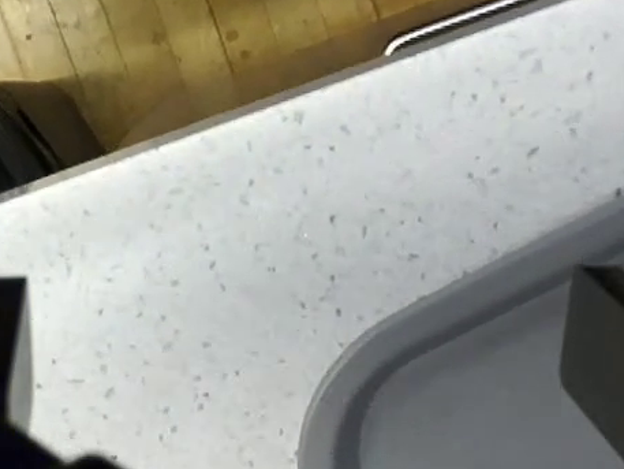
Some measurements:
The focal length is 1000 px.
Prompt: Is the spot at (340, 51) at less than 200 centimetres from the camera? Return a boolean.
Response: true

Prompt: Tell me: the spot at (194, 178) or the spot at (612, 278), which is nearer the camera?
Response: spot at (612, 278)

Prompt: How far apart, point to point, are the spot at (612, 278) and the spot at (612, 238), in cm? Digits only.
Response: 17.1

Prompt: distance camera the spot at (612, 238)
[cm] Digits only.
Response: 32.7

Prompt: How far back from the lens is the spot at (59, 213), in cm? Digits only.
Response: 32.1

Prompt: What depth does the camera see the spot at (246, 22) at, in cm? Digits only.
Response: 116.5

